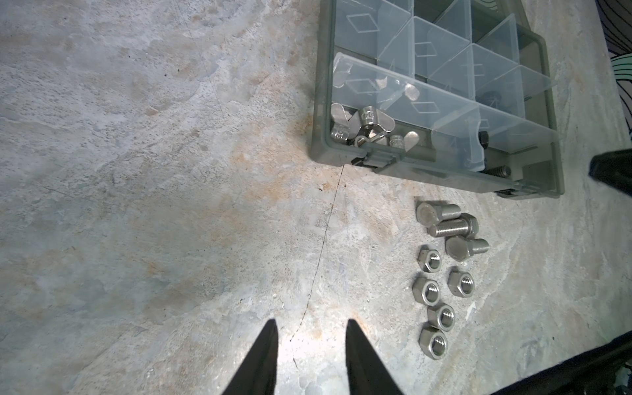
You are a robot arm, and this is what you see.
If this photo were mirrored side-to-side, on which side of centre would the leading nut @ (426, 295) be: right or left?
left
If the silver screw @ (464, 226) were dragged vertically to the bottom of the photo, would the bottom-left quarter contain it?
no
